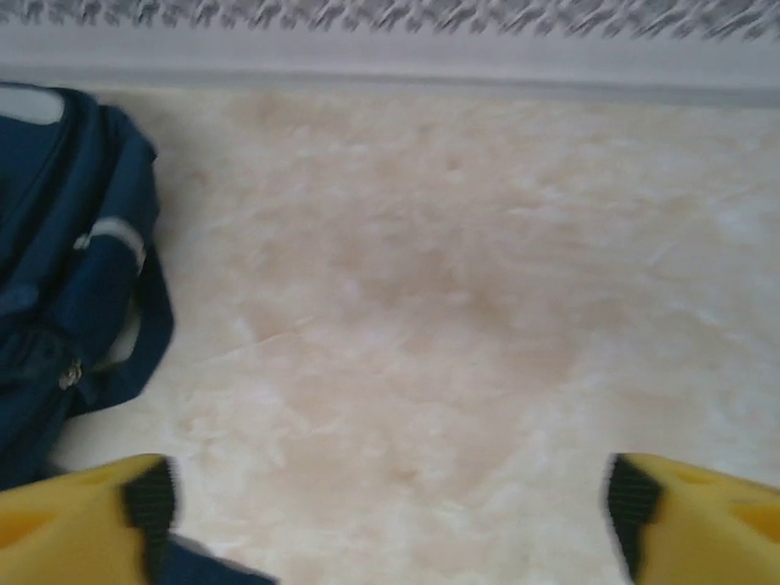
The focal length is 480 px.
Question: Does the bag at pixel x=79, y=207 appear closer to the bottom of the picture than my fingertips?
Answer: No.

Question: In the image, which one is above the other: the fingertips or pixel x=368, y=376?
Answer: Pixel x=368, y=376.

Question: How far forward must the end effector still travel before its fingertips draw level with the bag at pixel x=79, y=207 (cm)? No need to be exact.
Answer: 24 centimeters.

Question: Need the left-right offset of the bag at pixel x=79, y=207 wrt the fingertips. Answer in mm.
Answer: 206 millimeters to the left.

